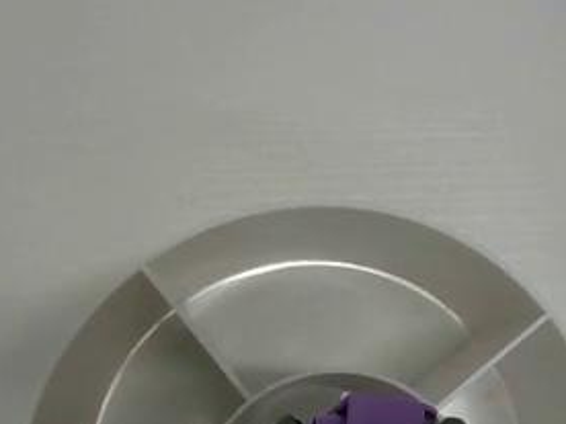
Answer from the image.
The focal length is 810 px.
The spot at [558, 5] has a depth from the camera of 32.5 centimetres.
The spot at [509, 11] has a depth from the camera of 32.3 centimetres.
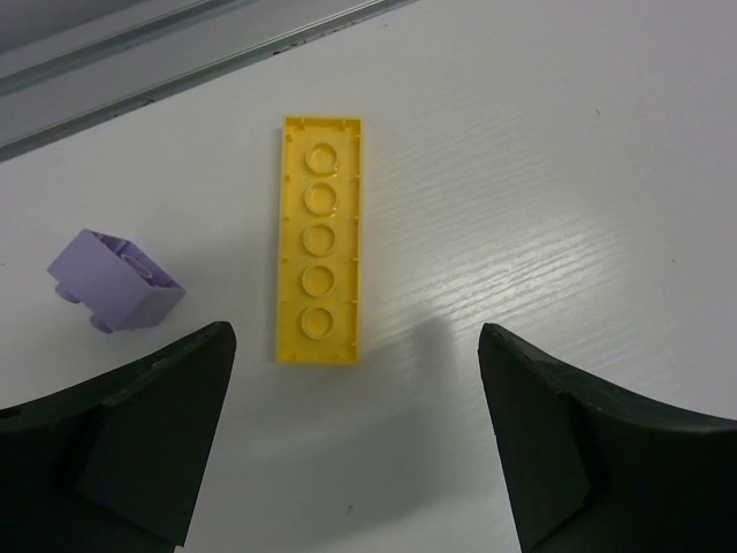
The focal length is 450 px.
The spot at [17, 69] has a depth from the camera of 19.9 centimetres.
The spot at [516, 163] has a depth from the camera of 18.7 centimetres.
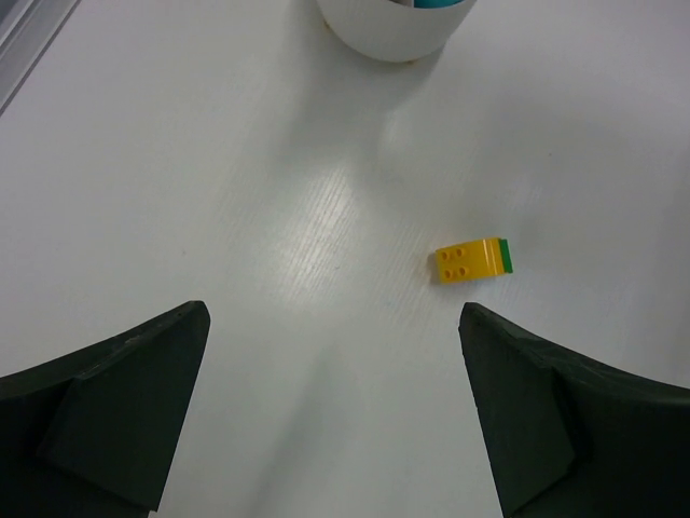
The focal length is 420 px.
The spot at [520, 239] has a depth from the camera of 41.5 centimetres.
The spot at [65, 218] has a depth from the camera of 34.4 centimetres.
